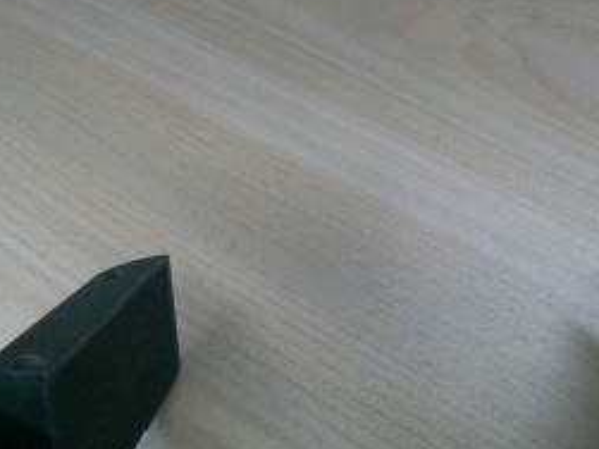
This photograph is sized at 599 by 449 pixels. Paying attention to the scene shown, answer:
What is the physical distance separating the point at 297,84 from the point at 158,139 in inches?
1.65

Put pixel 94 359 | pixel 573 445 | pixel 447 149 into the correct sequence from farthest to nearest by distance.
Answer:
pixel 447 149, pixel 573 445, pixel 94 359

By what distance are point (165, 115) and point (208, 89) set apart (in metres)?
0.015

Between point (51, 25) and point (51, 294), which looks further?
point (51, 25)

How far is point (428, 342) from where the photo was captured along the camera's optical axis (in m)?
0.109

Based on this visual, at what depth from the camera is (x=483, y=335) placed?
0.109 m

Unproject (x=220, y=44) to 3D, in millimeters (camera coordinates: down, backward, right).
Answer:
(-54, -162, -23)

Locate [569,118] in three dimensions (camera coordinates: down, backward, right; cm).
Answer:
(-3.0, -13.9, 7.5)

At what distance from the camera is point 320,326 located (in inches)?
4.47

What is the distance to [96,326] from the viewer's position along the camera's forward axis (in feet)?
0.217

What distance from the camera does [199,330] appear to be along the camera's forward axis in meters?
0.114

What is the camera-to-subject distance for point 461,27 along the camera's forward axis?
16.1 centimetres

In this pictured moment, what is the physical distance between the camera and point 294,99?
15.0 centimetres

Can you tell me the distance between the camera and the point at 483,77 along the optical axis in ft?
0.490

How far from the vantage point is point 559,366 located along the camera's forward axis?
10.4cm

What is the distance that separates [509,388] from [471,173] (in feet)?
0.183

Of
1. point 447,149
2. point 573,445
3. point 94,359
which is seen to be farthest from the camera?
point 447,149

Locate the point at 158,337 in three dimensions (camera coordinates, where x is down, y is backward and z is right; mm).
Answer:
(18, -83, -22)

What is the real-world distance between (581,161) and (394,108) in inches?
2.04

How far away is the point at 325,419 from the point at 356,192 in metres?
0.056

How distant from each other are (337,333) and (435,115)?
6.9 cm

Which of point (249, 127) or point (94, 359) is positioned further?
point (249, 127)

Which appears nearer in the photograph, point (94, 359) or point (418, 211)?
point (94, 359)
